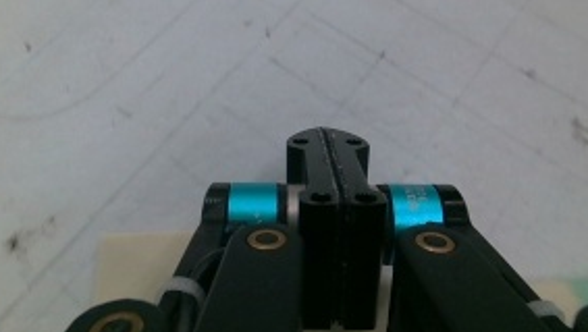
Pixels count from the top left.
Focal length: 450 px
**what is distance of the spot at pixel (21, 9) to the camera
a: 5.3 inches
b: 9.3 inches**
a

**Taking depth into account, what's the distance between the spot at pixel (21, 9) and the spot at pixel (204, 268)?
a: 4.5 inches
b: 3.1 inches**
a

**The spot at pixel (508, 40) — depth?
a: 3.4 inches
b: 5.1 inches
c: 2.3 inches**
b

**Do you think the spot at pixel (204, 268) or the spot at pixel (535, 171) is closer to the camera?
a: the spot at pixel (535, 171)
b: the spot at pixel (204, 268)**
b

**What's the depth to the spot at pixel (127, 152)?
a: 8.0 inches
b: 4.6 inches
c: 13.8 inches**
b

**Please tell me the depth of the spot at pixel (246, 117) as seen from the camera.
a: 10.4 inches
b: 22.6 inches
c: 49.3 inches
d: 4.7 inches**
d

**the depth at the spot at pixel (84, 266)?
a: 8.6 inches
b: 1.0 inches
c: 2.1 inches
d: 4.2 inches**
d

